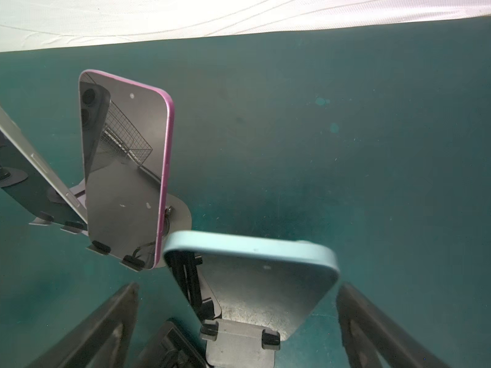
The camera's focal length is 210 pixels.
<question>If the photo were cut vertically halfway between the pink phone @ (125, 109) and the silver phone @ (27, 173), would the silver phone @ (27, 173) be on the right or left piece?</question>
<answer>left</answer>
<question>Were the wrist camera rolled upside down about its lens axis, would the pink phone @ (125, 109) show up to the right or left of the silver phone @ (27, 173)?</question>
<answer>left</answer>
